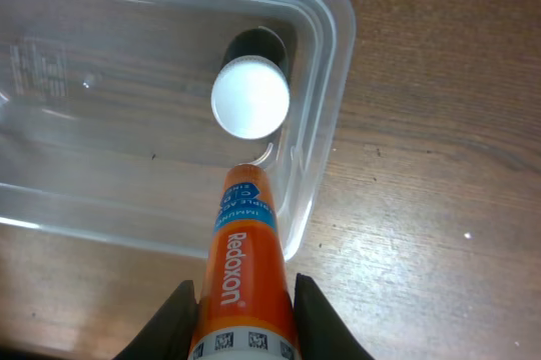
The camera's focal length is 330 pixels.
(1) If I push the container at pixel (72, 144) from its left side, will it move toward the centre or away from the centre of the photo?
Solution: Toward the centre.
(2) Should the photographer's focus distance for the white cap at pixel (250, 91) be set farther or nearer compared with that for the orange Redoxon tube?
Solution: Farther.
(3) Which wording, farther from or closer to, turns 'the white cap at pixel (250, 91) is ___ the lens than the orange Redoxon tube' into a correct statement?
Solution: Farther from.
